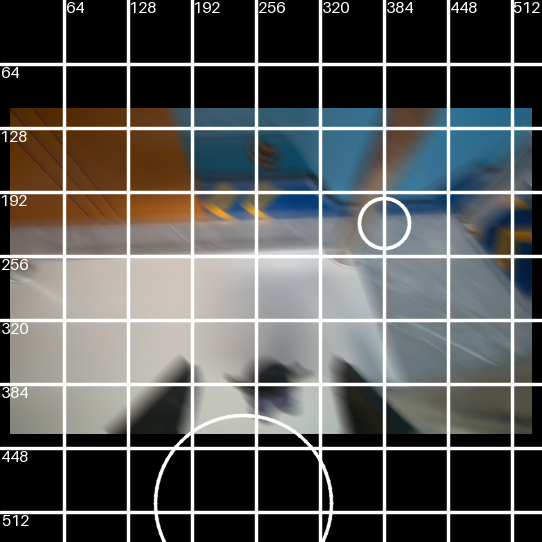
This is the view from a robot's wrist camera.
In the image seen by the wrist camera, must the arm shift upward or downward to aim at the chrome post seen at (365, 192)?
up
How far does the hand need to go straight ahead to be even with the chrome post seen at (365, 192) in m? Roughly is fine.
0.13 m
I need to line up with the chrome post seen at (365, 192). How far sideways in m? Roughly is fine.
0.10 m to the right
